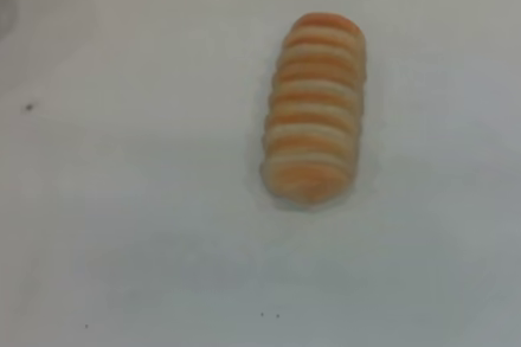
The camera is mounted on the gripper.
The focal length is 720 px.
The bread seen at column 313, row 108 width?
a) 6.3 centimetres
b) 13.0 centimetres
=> a
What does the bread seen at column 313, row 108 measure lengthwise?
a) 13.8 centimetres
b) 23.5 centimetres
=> a
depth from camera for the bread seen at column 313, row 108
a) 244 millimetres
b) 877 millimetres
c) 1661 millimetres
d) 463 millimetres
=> d
